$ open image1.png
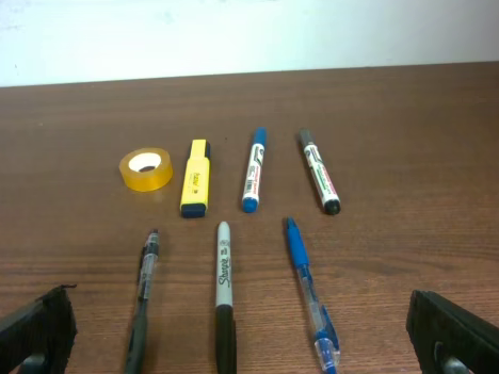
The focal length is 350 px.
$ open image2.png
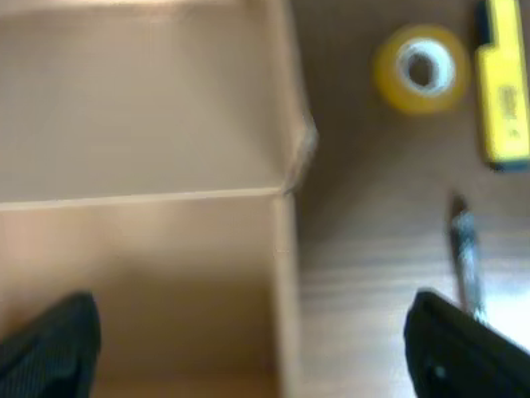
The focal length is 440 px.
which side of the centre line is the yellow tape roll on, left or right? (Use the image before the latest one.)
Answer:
left
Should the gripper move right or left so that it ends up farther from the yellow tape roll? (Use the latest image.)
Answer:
left
